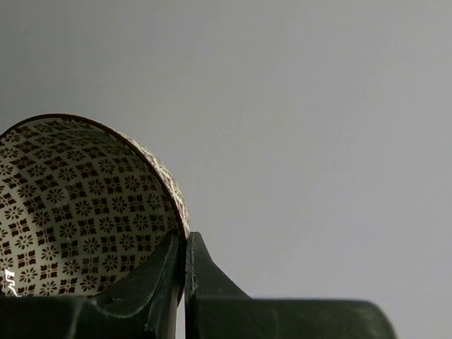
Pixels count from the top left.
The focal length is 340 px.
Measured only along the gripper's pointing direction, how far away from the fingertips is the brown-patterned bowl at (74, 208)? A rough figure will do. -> 3 cm forward.
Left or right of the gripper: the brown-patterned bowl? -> I'm going with left.
